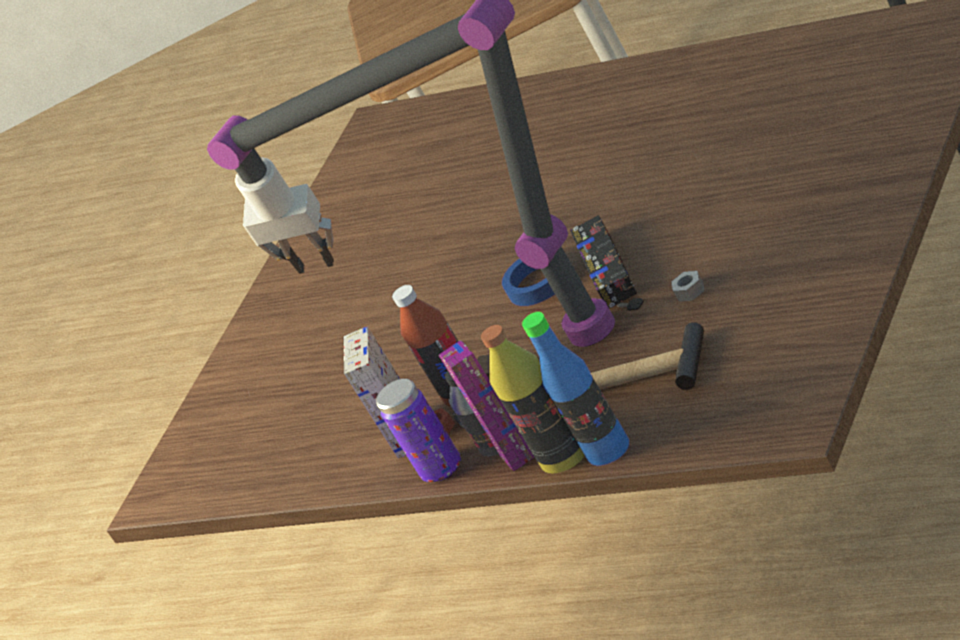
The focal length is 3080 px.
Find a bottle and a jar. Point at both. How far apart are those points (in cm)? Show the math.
Bottle: pixel (426, 337), depth ≈ 422.9 cm
Jar: pixel (418, 430), depth ≈ 412.1 cm
Gap in the image plane ≈ 12.4 cm
Depth gap = 422.9 - 412.1 = 10.8 cm
Total distance = √(gap in the image plane² + depth gap²) = √(12.4² + 10.8²) = 16.4 cm
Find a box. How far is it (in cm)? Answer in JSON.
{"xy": [603, 262], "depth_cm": 433.9}
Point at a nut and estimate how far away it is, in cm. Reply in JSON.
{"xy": [688, 286], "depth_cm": 422.4}
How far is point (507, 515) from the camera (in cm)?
512.9
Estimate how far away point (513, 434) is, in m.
4.090
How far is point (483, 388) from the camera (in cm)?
404.6
